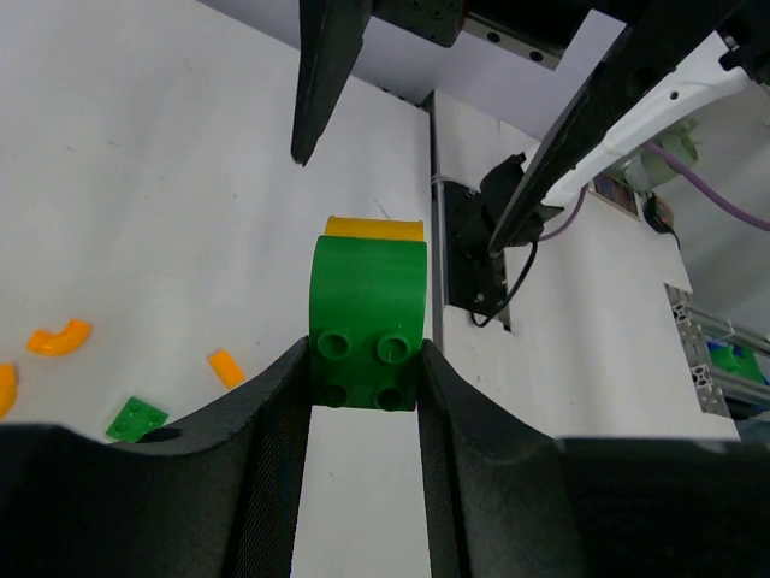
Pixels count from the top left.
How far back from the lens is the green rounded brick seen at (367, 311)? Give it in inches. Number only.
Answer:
5.0
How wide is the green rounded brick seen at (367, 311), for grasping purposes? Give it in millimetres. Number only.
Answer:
31
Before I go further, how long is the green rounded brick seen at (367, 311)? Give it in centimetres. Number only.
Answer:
4.9
